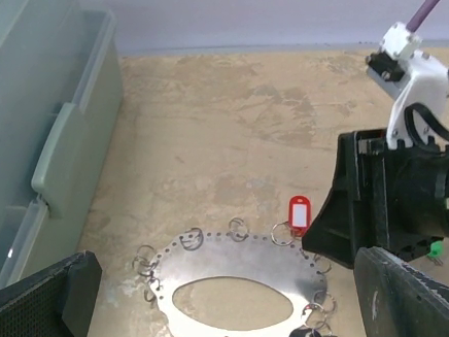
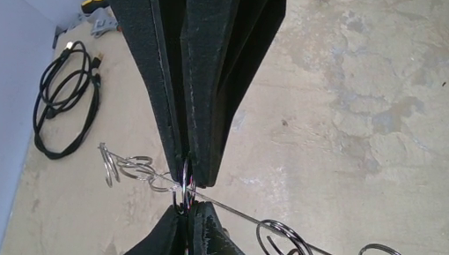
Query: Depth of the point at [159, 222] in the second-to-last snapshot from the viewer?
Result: 473mm
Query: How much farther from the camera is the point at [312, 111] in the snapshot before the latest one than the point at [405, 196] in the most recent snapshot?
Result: 230mm
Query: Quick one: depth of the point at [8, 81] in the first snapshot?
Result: 349mm
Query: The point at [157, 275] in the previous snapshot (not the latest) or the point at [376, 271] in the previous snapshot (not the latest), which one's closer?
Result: the point at [376, 271] in the previous snapshot (not the latest)
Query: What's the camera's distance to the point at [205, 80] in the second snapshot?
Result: 111mm
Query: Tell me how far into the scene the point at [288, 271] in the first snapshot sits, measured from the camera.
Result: 429mm
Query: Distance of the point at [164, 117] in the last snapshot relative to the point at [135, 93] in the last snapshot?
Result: 493mm
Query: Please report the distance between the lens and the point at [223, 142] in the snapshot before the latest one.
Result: 535mm
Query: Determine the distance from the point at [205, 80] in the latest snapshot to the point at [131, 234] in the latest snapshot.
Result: 406mm
